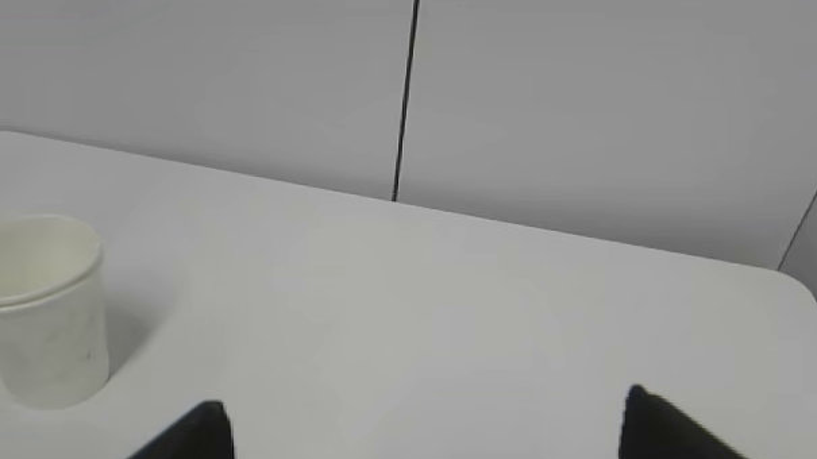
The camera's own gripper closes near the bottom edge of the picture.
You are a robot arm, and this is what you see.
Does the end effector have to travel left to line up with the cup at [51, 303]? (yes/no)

Yes

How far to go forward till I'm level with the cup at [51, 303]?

8 in

